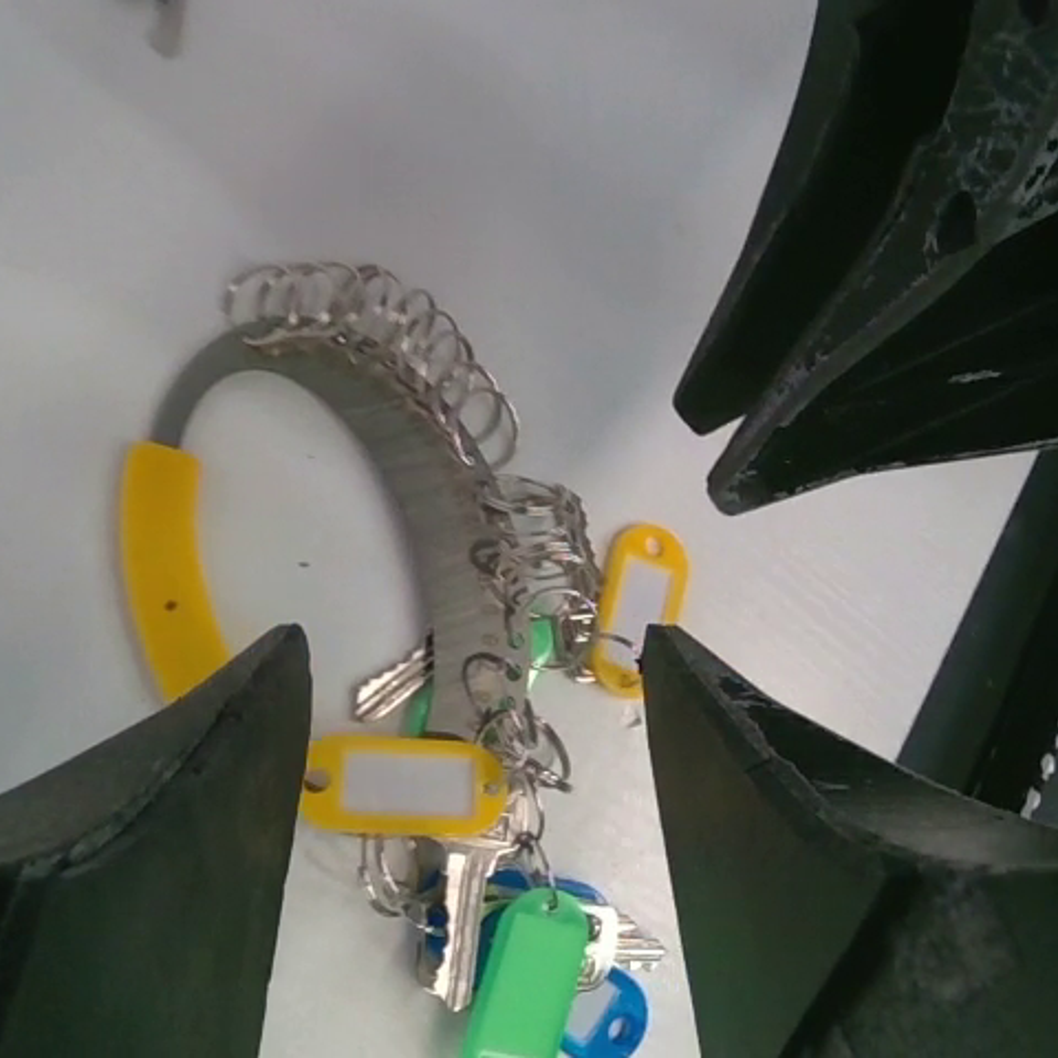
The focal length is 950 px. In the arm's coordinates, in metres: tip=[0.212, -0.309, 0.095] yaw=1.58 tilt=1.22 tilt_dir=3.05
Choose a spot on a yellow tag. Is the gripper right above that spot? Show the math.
Yellow tag: pixel (419, 787)
Going straight down, the gripper lands at: (383, 721)
Offset right in the picture ≈ 0.007 m
Offset up in the picture ≈ -0.016 m
Picture right, in the arm's axes = (cos(yaw), sin(yaw)) = (cos(1.58), sin(1.58)) = (-0.009, 1.000)
Picture up, in the arm's axes = (-sin(yaw), cos(yaw)) = (-1.000, -0.009)
Move = offset right · picture right + offset up · picture up = 0.007 · (-0.009, 1.000) + (-0.016) · (-1.000, -0.009) = (0.016, 0.007) m
New position = tip + move = (0.212, -0.309) + (0.016, 0.007) = (0.228, -0.302) m
Distance to move = √(0.016² + 0.007²) = 0.017 m
Lined up (within 0.02 m)? 0.017 < 0.02, so yes
